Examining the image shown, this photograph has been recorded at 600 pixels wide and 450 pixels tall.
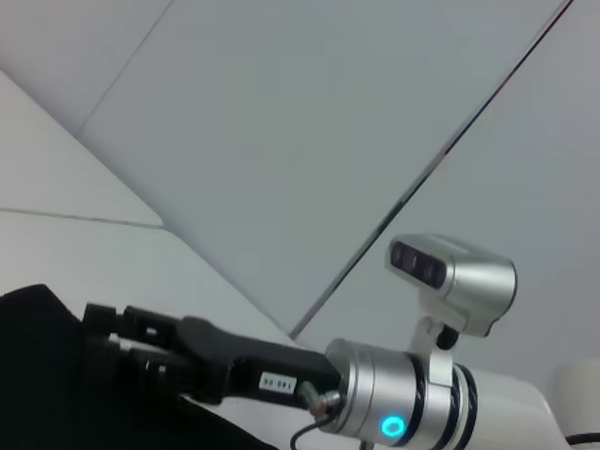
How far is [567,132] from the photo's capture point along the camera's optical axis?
0.85m

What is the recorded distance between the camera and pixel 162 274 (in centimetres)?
80.4

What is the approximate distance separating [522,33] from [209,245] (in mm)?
419

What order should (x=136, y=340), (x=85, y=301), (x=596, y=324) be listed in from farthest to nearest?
1. (x=596, y=324)
2. (x=85, y=301)
3. (x=136, y=340)

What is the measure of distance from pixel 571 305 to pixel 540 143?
0.17 meters

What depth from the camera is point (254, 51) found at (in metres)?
0.95

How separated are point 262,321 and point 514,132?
1.114 ft

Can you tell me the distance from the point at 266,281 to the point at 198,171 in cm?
15.7

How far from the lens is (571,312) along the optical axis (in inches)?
33.62

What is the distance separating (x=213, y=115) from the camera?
0.96 metres

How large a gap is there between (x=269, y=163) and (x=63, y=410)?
1.801 feet

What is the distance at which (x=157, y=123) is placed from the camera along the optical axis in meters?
0.99

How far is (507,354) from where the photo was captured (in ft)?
2.86

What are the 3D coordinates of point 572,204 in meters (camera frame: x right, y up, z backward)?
(0.277, 0.021, -0.852)

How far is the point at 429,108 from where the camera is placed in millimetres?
893

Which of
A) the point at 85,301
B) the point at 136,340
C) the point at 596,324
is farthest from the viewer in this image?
the point at 596,324

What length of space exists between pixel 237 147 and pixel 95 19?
0.26 metres

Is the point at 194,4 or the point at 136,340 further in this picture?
the point at 194,4

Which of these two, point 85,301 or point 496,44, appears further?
point 496,44

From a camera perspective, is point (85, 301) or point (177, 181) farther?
point (177, 181)

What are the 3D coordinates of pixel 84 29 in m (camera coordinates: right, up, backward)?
(-0.273, 0.248, -1.014)

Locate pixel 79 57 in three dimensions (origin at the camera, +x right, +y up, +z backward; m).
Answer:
(-0.281, 0.213, -1.016)

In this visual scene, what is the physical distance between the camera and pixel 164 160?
3.225 feet
